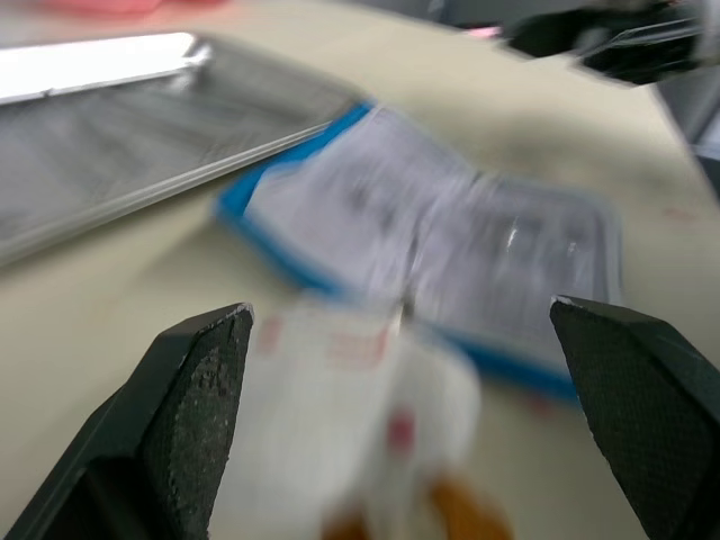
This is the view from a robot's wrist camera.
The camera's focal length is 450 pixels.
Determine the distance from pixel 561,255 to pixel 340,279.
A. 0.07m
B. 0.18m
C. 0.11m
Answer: C.
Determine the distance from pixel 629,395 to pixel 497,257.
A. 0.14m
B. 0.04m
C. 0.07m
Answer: A.
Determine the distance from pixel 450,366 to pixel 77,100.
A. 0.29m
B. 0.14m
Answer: A.
